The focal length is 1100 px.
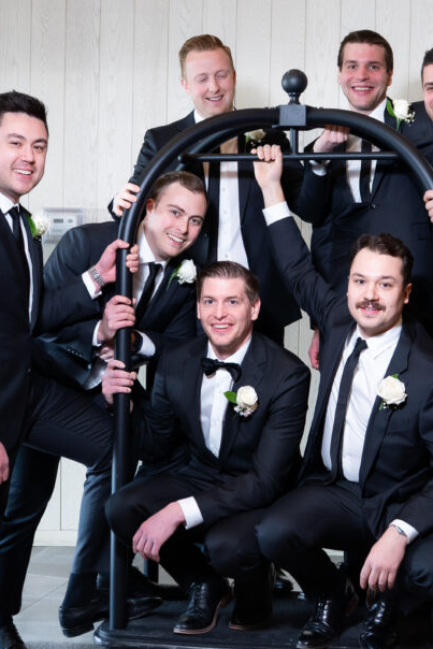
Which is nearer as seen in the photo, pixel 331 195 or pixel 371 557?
pixel 371 557

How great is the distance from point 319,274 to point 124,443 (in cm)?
84

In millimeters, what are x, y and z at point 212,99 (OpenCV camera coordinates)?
(-14, -756, 3703)

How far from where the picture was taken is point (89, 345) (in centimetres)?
344

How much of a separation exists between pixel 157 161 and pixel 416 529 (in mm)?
1233

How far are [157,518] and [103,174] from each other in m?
2.26

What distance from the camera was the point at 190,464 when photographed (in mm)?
3296

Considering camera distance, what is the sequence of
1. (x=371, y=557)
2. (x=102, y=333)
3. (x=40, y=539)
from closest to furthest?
1. (x=371, y=557)
2. (x=102, y=333)
3. (x=40, y=539)

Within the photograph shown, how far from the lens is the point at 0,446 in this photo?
9.65ft

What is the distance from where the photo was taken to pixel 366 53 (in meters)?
3.60

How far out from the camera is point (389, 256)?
2997 mm

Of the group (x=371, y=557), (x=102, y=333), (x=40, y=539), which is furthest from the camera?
(x=40, y=539)

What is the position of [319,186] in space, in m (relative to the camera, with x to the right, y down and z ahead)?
(0.33, -0.44, 3.48)

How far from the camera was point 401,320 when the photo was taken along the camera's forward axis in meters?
3.10

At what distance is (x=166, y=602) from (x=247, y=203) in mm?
1283

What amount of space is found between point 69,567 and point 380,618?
2.11m

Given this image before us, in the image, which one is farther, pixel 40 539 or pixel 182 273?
pixel 40 539

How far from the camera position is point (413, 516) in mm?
2884

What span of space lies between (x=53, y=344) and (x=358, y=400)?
1.00 meters

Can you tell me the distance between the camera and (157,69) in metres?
4.88

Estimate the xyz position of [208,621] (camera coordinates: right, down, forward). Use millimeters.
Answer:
(-21, 818, 3047)

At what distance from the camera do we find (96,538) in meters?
3.44

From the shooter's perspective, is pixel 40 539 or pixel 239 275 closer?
pixel 239 275
